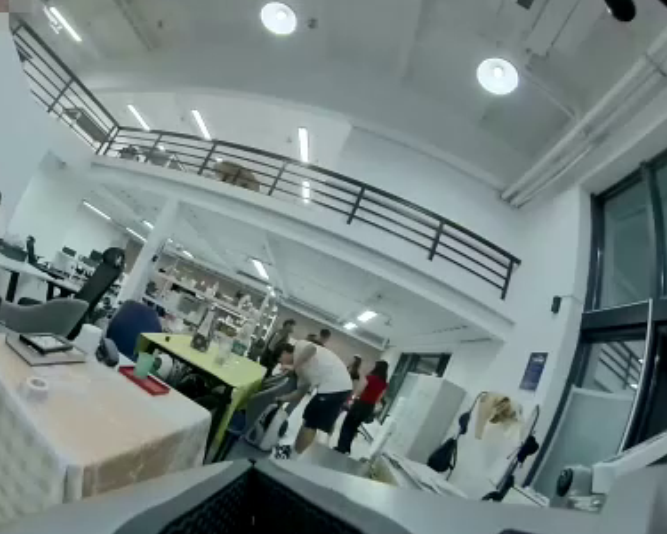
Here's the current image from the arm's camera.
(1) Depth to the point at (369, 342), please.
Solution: Looking through the camera, the point at (369, 342) is about 570.7 cm away.
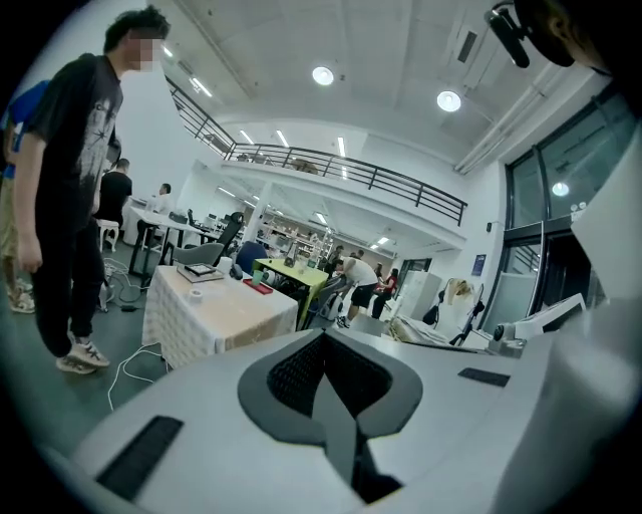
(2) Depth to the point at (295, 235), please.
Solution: Looking through the camera, the point at (295, 235) is about 383.6 cm away.
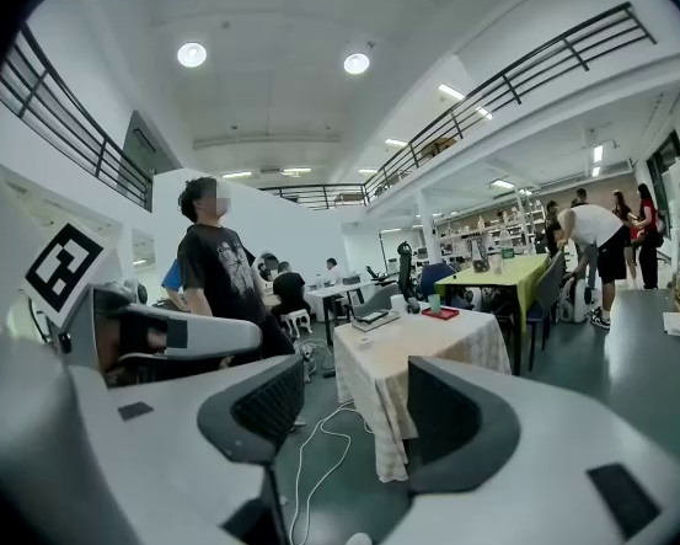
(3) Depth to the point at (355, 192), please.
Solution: Looking through the camera, the point at (355, 192) is about 583.4 cm away.
